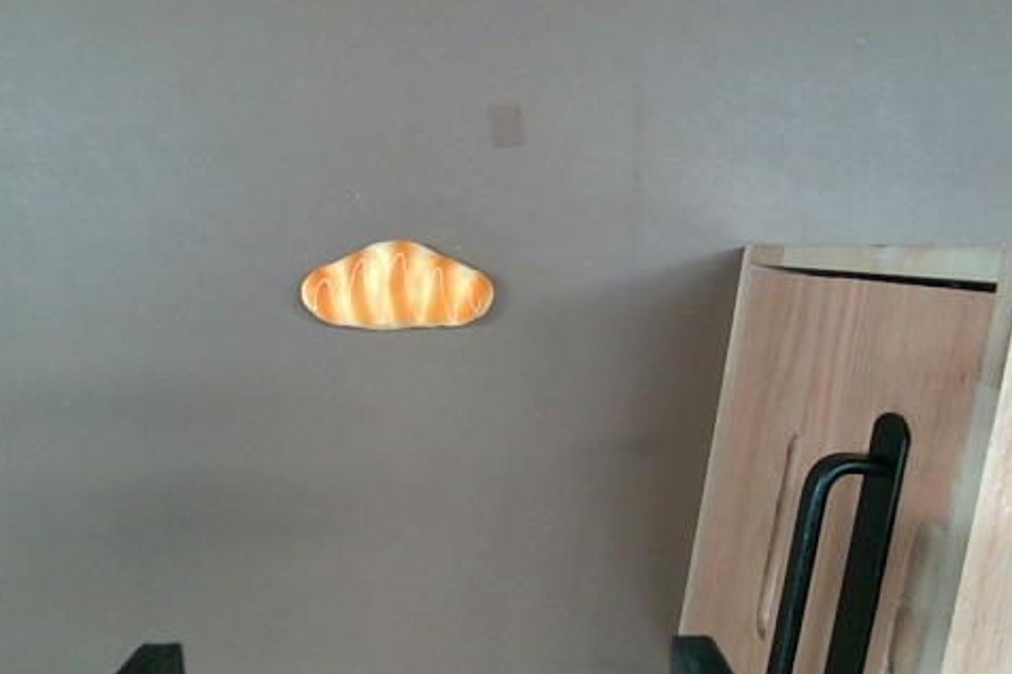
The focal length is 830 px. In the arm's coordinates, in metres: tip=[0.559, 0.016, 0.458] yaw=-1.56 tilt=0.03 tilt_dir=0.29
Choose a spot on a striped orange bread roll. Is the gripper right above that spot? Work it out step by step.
Striped orange bread roll: pixel (385, 285)
Where the gripper would land: (470, 336)
Gap right in the picture ≈ -0.058 m
Gap up in the picture ≈ 0.041 m
Picture right, in the arm's axes = (cos(yaw), sin(yaw)) = (cos(-1.56), sin(-1.56)) = (0.011, -1.000)
Picture up, in the arm's axes = (-sin(yaw), cos(yaw)) = (1.000, 0.011)
Move = gap right × picture right + gap up × picture up = -0.058 × (0.011, -1.000) + 0.041 × (1.000, 0.011) = (0.040, 0.058) m
New position = tip + move = (0.559, 0.016) + (0.040, 0.058) = (0.599, 0.074) m
Distance to move = √(0.040² + 0.058²) = 0.070 m
Lined up (within 0.02 m)? 0.070 ≥ 0.02, so no
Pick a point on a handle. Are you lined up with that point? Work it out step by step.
Handle: pixel (876, 466)
Where the gripper would land: (470, 336)
Gap right in the picture ≈ 0.180 m
Gap up in the picture ≈ -0.025 m
Picture right, in the arm's axes = (cos(yaw), sin(yaw)) = (cos(-1.56), sin(-1.56)) = (0.011, -1.000)
Picture up, in the arm's axes = (-sin(yaw), cos(yaw)) = (1.000, 0.011)
Move = gap right × picture right + gap up × picture up = 0.180 × (0.011, -1.000) + (-0.025) × (1.000, 0.011) = (-0.023, -0.180) m
New position = tip + move = (0.559, 0.016) + (-0.023, -0.180) = (0.536, -0.164) m
Distance to move = √((-0.023)² + (-0.180)²) = 0.181 m
Lined up (within 0.02 m)? 0.181 ≥ 0.02, so no
